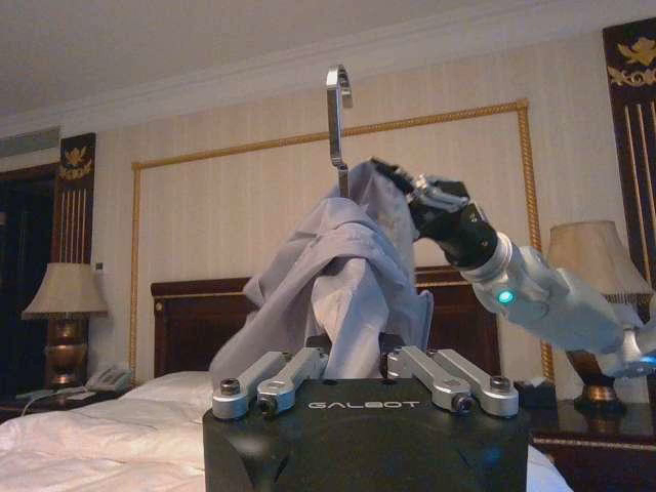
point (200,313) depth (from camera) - 2.34 metres
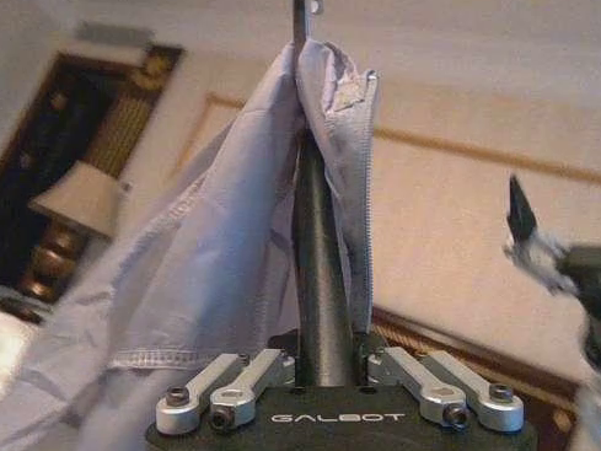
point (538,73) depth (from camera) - 2.12 metres
